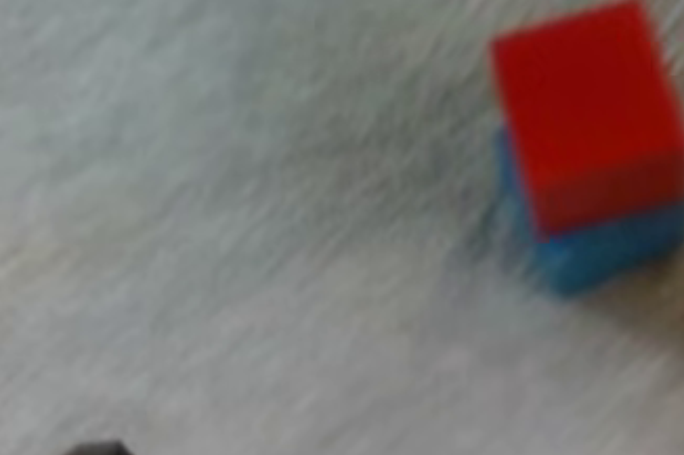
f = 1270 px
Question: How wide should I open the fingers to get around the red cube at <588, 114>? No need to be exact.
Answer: 4 centimetres

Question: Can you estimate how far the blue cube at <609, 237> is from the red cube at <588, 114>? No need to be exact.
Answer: 4 centimetres

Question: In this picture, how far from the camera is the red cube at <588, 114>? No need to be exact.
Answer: 31 centimetres

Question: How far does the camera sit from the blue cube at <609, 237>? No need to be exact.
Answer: 34 centimetres

